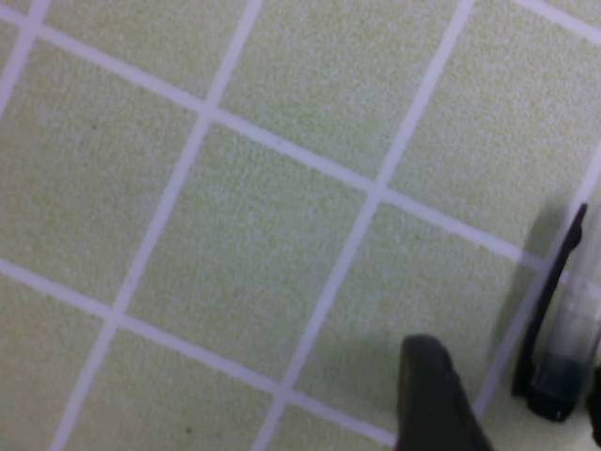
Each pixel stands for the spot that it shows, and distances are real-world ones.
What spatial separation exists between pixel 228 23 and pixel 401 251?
0.064m

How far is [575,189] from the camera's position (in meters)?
0.130

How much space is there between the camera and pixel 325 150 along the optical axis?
5.07 inches

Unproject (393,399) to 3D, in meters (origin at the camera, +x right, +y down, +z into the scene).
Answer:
(0.022, 0.037, 0.132)

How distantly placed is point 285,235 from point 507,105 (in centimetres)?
5.8

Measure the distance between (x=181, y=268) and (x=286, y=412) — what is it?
4.1 cm

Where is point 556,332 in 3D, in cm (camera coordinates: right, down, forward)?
(5.8, 2.1, 12.9)

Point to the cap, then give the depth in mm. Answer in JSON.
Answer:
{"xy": [557, 324], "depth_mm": 130}

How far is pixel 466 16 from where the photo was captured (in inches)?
5.07

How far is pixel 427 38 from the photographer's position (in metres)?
0.129

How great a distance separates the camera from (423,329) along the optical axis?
0.431 feet

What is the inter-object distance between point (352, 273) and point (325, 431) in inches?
1.45

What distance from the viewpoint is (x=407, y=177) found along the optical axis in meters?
0.129

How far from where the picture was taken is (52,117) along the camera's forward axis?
0.127m

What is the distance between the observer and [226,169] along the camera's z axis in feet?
0.421
